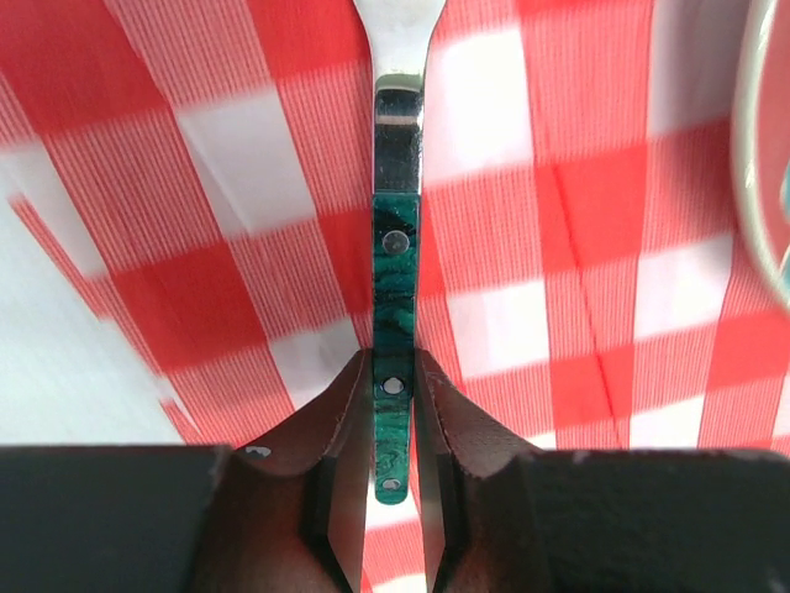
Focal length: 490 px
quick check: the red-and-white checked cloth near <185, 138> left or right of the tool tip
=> Left.
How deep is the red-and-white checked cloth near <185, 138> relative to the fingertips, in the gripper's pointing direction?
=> 1.6 cm.
